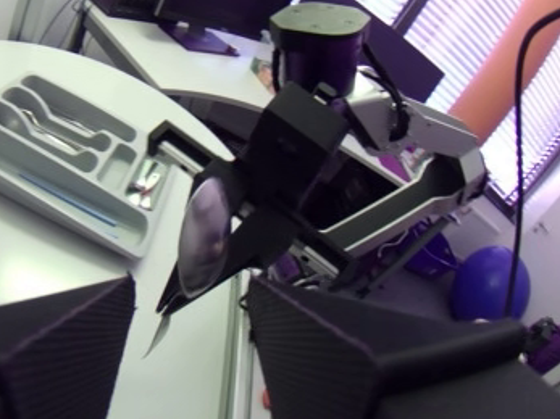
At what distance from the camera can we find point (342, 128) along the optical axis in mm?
195

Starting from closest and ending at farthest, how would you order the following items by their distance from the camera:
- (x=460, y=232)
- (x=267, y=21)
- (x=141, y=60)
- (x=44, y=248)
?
(x=44, y=248) → (x=141, y=60) → (x=267, y=21) → (x=460, y=232)

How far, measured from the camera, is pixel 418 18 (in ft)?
7.543

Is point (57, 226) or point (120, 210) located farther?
point (120, 210)

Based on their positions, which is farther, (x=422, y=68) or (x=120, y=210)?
(x=422, y=68)

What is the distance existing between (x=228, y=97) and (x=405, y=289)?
2.012 meters

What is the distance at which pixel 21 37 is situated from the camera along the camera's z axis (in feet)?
2.307

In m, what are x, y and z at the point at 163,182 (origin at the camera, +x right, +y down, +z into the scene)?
(-0.204, -0.047, 0.622)

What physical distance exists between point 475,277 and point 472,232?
2.315 feet

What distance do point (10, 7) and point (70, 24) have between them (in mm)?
355

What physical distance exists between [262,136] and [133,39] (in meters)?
1.119

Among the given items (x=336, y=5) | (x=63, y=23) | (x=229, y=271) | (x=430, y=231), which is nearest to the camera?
(x=229, y=271)

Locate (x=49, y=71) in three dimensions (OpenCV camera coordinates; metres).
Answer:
(-0.522, -0.325, 0.681)

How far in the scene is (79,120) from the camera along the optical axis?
61.7 cm

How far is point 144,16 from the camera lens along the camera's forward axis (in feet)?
4.019

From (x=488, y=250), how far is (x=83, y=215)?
117.81 inches

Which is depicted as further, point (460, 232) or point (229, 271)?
point (460, 232)

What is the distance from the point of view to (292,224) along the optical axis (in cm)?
22.3

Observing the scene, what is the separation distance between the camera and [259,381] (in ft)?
1.472

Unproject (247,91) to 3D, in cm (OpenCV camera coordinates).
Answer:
(-10.8, -43.3, 129.2)

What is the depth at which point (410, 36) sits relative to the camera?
2385 mm

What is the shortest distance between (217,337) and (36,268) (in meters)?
0.271

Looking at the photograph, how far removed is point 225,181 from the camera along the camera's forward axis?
0.219 meters
